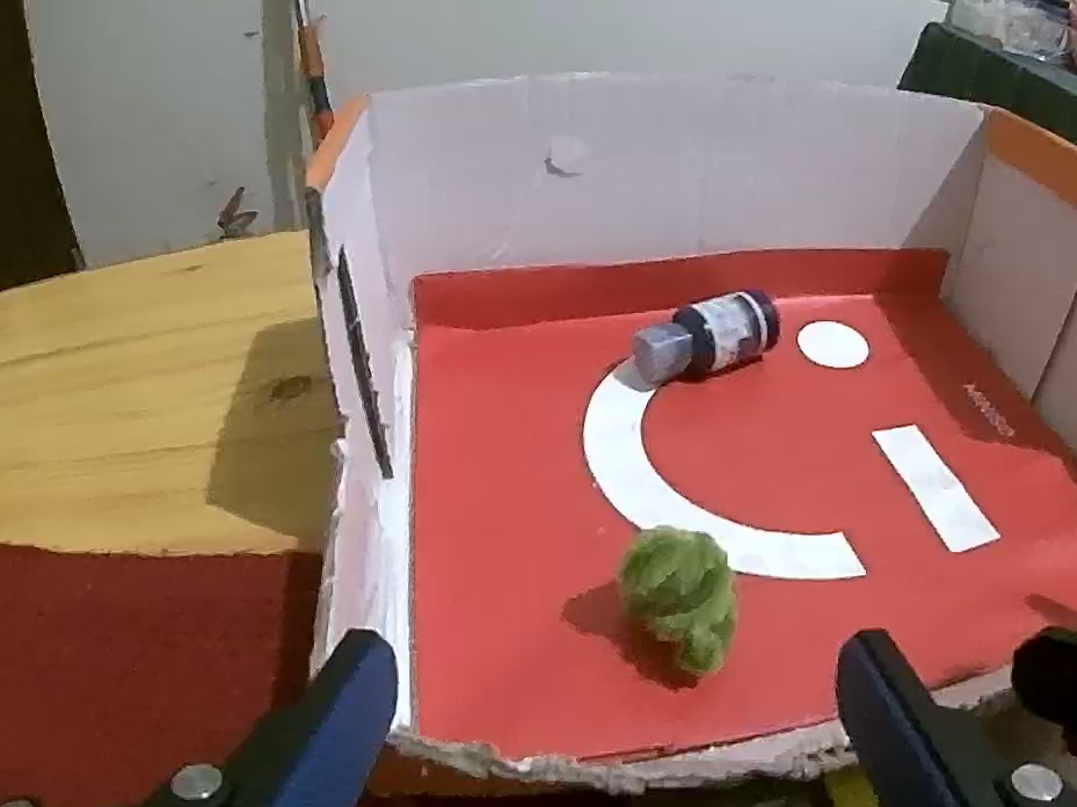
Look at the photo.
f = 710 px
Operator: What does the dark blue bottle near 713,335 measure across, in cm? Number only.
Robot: 2.7
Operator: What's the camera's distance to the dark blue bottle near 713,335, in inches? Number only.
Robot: 9.9
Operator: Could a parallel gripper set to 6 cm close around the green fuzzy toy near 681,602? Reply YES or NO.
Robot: YES
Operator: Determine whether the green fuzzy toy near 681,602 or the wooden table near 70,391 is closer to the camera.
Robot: green fuzzy toy
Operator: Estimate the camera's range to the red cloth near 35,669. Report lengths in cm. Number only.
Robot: 15.8
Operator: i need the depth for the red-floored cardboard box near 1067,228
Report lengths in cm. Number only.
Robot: 22.5
